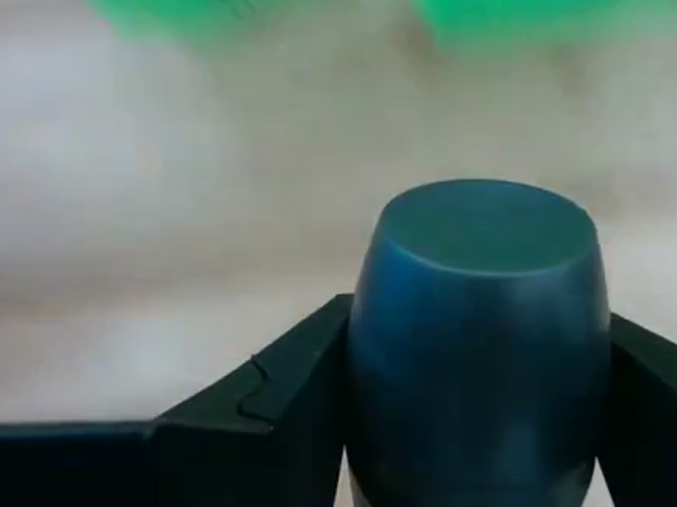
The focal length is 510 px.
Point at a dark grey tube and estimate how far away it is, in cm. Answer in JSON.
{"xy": [478, 327], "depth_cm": 7.1}
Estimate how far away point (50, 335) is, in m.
0.256
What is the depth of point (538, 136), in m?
0.256
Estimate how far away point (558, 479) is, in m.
0.078
